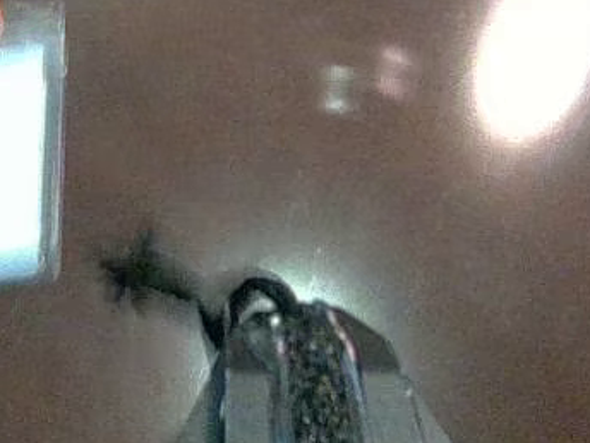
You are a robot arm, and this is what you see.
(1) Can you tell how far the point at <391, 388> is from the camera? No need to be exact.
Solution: About 85 mm
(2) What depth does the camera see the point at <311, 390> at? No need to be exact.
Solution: About 82 mm
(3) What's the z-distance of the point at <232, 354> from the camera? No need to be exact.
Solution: About 87 mm
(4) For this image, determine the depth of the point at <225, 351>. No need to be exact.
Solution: About 87 mm
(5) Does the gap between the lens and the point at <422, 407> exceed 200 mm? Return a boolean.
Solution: False
